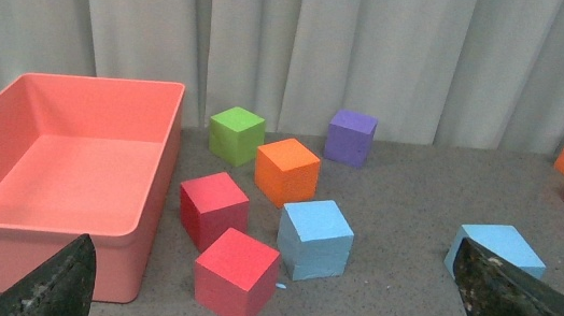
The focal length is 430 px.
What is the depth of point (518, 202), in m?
0.60
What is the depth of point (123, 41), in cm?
67.2
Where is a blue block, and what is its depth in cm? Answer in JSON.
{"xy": [314, 233], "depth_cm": 43.5}
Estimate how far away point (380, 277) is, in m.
0.47
